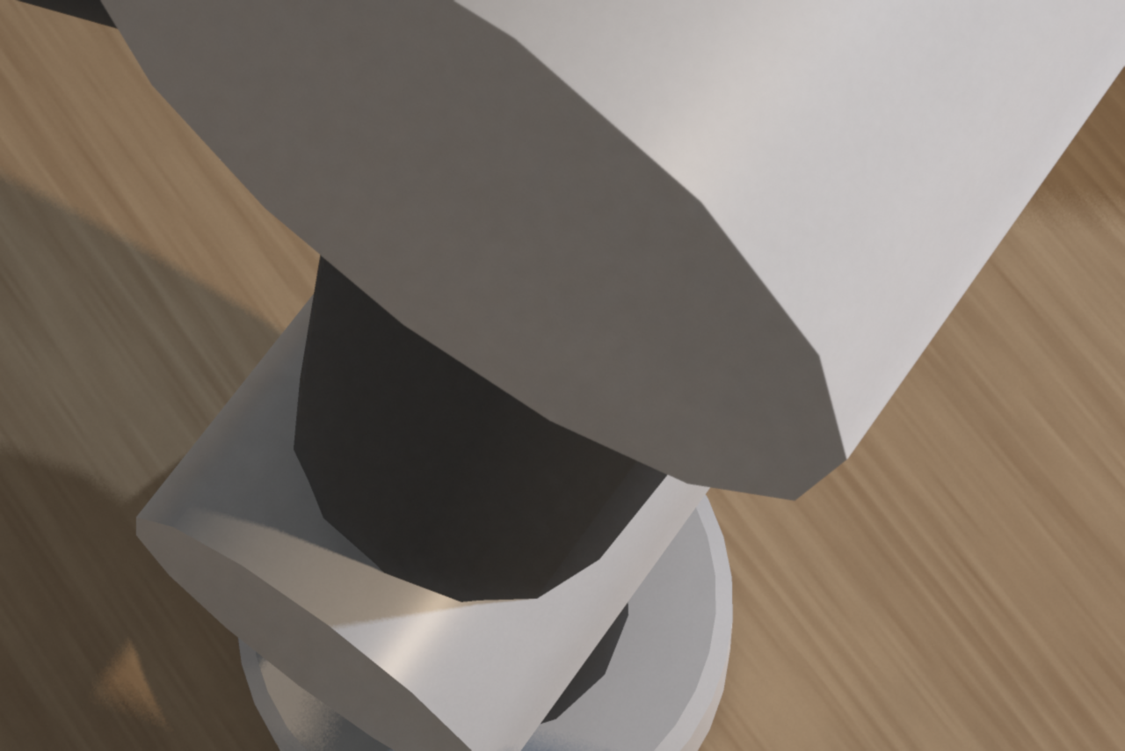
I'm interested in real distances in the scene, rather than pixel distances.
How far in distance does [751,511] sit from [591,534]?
22.0cm

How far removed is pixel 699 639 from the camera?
2.050 feet

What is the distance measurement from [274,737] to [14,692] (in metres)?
0.079

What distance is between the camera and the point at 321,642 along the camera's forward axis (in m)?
0.512

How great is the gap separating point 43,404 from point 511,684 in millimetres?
224

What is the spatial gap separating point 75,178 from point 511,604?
0.845 feet

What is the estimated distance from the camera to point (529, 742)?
0.617 metres

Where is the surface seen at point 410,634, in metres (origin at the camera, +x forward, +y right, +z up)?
(0.496, -0.028, -0.048)

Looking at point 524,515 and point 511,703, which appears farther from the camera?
point 511,703

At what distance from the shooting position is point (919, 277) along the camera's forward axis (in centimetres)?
23.9

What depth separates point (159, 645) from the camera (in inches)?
26.19

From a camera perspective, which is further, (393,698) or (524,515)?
(393,698)

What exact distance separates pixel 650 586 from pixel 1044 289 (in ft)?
0.460

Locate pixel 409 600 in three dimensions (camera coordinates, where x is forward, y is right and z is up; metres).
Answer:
(0.497, -0.028, -0.042)

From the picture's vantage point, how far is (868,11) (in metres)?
0.224

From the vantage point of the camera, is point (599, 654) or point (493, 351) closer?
point (493, 351)

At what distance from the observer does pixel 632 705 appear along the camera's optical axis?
24.40 inches

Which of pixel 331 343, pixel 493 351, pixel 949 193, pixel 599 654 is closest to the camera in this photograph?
pixel 949 193

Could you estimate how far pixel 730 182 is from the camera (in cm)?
21.8

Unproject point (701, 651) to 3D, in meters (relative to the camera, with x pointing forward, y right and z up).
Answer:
(0.624, 0.032, -0.064)

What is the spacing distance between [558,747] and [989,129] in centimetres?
39.7

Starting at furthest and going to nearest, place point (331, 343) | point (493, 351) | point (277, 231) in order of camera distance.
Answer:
1. point (277, 231)
2. point (331, 343)
3. point (493, 351)

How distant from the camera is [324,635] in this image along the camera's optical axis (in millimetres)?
503
